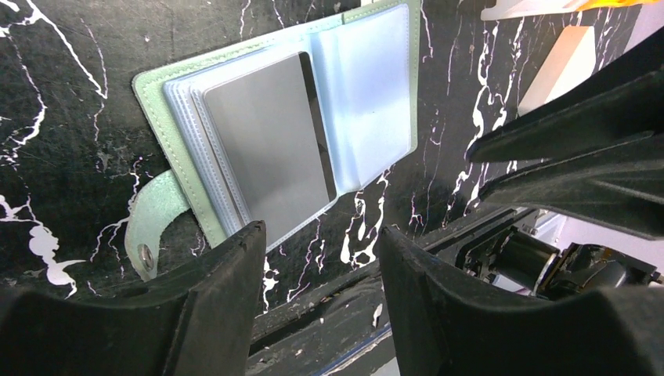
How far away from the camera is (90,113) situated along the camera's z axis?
12.3 centimetres

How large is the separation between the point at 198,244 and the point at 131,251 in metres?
0.061

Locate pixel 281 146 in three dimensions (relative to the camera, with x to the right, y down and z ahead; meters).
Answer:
(-0.021, -0.022, 0.162)

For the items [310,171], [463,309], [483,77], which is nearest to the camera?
[463,309]

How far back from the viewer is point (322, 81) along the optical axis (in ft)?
0.555

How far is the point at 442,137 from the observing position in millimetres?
274

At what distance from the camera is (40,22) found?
0.106m

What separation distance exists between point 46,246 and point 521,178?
187 mm

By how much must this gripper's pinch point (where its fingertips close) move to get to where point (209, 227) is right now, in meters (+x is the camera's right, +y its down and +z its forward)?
(-0.054, 0.000, 0.016)

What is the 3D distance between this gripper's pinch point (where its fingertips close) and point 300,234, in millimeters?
67

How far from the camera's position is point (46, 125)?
0.116 m

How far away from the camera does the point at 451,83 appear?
25.5 centimetres

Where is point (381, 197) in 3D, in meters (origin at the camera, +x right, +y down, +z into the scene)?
(0.042, 0.004, 0.252)

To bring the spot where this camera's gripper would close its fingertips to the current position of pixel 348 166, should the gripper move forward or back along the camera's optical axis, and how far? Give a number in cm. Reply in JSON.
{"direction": "forward", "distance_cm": 5.2}

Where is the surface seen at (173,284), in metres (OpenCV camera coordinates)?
(-0.037, 0.022, 0.081)

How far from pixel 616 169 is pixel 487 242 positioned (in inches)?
12.39

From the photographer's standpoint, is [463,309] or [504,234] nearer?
[463,309]

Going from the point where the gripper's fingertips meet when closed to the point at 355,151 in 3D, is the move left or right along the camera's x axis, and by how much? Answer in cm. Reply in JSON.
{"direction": "right", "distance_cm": 2.0}

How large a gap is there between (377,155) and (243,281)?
0.425ft

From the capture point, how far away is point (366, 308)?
30.6cm

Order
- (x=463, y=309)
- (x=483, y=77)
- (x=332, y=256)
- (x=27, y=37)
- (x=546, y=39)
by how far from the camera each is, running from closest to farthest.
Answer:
1. (x=463, y=309)
2. (x=27, y=37)
3. (x=332, y=256)
4. (x=483, y=77)
5. (x=546, y=39)

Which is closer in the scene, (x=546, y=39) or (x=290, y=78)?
(x=290, y=78)

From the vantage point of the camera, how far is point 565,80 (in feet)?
1.103

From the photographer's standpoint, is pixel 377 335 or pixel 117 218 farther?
pixel 377 335

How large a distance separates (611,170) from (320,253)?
163 millimetres

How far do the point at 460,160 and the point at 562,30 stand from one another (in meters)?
0.182

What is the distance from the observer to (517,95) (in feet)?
1.081
